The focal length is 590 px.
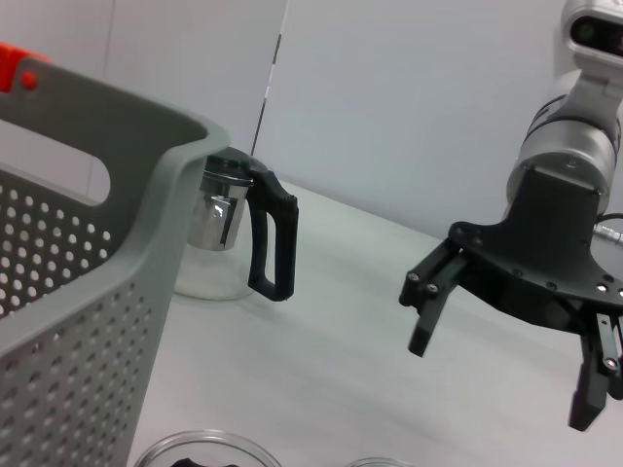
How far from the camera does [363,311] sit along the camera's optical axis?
1.874ft

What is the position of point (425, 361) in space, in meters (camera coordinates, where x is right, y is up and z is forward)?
(0.105, -0.107, 0.516)

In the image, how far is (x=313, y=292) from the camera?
1.912ft

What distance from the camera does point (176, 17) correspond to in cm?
62.6

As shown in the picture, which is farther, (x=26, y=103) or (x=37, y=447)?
(x=26, y=103)

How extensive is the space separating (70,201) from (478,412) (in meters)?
0.34

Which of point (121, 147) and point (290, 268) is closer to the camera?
point (121, 147)

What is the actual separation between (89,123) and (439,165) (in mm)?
640

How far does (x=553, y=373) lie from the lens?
1.847ft

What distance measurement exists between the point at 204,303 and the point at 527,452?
0.28m

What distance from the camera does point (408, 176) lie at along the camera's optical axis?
87.4 cm

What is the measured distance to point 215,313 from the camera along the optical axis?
0.49 metres

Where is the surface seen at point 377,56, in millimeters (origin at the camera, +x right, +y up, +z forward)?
(101, 254, 835)

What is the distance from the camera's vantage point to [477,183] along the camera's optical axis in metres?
0.85

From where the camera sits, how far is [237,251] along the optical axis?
54.9cm

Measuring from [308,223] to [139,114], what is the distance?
1.619 ft

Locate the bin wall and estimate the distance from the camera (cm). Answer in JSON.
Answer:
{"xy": [89, 293], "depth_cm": 17.8}

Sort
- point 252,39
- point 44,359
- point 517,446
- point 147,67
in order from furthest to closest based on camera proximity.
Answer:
point 252,39 > point 147,67 > point 517,446 > point 44,359
